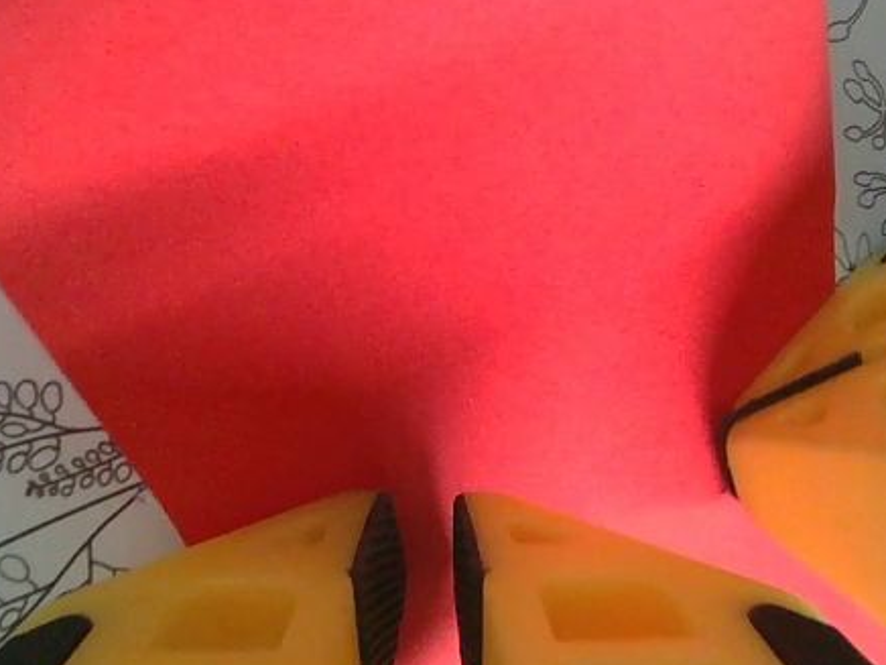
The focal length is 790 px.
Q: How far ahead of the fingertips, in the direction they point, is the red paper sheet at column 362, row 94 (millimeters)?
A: 19 mm.
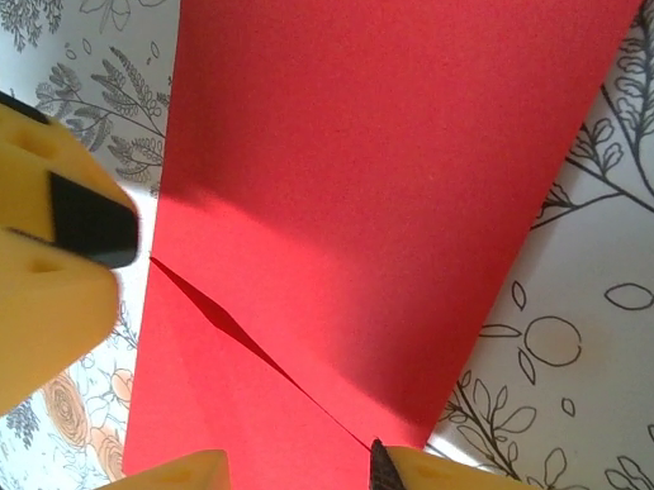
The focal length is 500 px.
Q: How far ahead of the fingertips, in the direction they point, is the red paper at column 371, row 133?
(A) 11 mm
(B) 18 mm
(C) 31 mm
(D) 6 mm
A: (C)
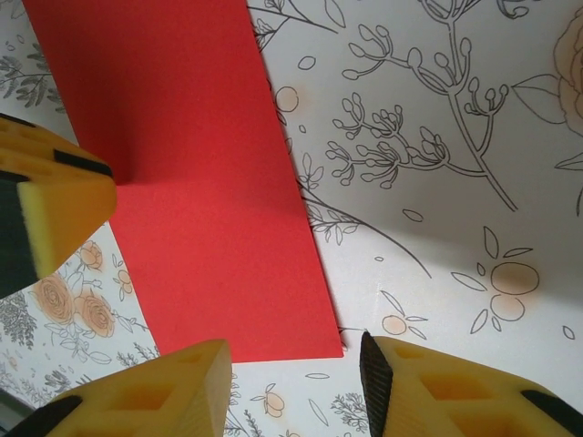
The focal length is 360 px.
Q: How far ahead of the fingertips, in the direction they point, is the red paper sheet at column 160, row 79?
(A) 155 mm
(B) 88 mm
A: (B)
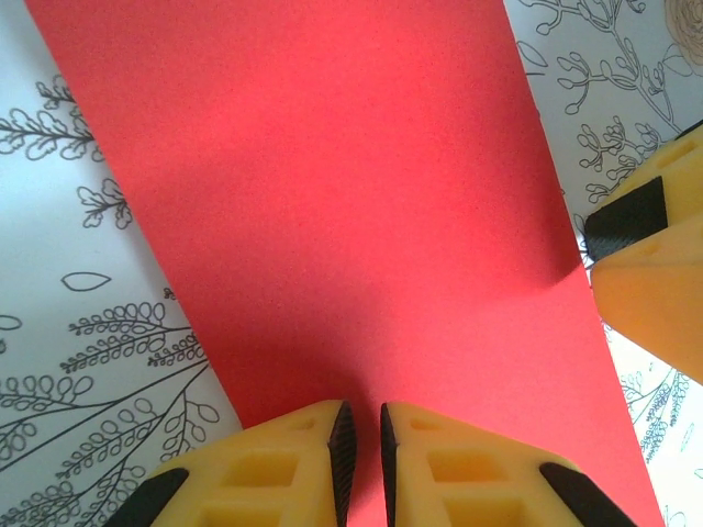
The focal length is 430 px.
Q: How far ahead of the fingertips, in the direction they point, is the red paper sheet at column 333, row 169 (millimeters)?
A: 20 mm.
